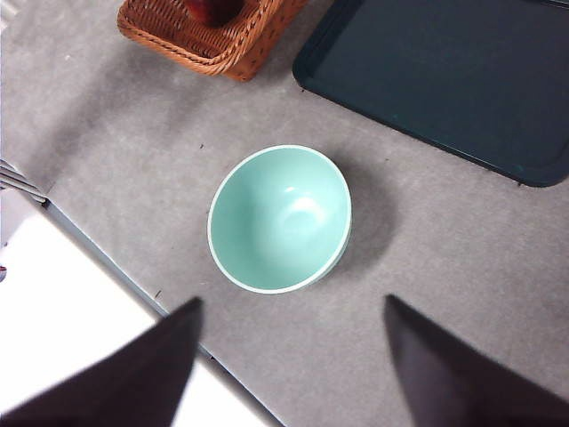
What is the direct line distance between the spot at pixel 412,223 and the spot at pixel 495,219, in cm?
About 6.0 cm
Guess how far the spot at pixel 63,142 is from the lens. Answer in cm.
About 51.2 cm
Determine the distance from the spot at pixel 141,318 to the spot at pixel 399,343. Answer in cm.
About 33.9 cm
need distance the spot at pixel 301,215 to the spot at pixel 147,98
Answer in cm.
About 26.1 cm
